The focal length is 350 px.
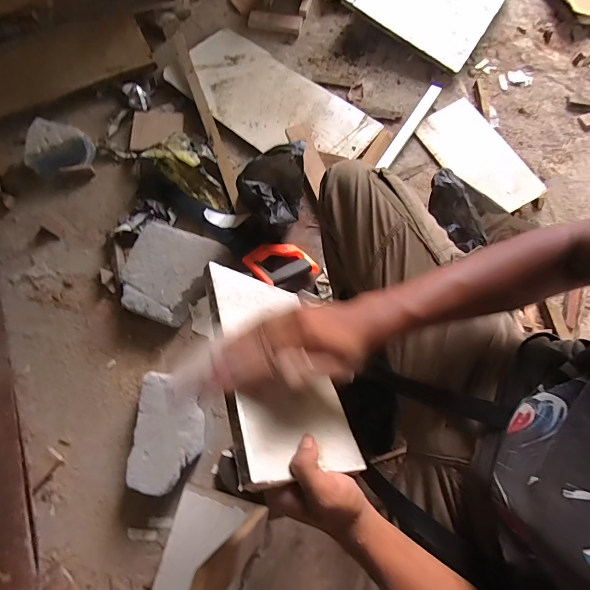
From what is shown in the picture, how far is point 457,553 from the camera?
0.345m

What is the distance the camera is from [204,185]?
838 mm

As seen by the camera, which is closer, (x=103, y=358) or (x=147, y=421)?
(x=147, y=421)

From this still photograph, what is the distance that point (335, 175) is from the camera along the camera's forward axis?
54.0 centimetres

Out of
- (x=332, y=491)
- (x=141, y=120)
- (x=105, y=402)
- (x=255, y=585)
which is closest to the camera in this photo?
(x=332, y=491)

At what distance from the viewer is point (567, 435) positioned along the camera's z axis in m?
0.278

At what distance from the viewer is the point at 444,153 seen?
2.935 feet

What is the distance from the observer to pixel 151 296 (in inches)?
28.15

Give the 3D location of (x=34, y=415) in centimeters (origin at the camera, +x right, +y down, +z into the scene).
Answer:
(-53.1, 24.7, 70.6)

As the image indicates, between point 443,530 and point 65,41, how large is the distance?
54.18 inches

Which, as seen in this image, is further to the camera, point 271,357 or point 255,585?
point 255,585

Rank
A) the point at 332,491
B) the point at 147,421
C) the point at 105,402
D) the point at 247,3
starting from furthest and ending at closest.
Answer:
the point at 247,3
the point at 105,402
the point at 147,421
the point at 332,491

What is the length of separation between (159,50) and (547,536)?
1174 mm

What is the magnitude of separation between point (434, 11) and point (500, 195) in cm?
57.1

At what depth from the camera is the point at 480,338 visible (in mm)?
455

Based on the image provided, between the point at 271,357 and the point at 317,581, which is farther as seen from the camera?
the point at 317,581

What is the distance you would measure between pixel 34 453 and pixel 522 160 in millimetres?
1318

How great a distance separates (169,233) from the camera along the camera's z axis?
757 mm

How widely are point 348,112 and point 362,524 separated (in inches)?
36.31

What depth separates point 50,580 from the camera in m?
0.629

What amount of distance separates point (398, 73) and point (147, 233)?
2.625 ft

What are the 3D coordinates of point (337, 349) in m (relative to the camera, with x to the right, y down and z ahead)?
(0.038, 0.049, 0.309)

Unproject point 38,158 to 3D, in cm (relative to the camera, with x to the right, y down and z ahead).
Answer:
(-59.8, -31.9, 80.8)
